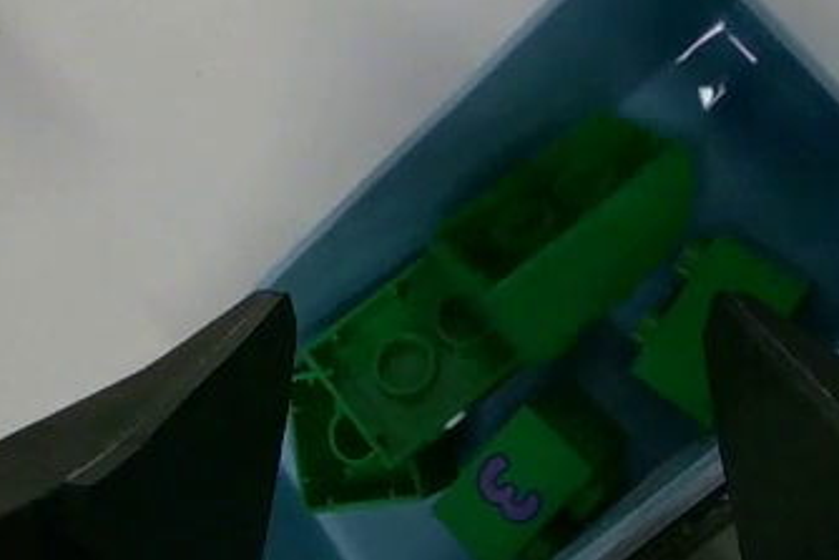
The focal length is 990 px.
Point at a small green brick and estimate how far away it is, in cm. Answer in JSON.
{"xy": [543, 473], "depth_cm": 19.9}
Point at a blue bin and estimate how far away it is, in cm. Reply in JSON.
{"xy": [656, 38], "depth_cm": 20.5}
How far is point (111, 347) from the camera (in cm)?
27.7
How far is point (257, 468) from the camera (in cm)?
12.6
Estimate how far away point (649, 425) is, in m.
0.217
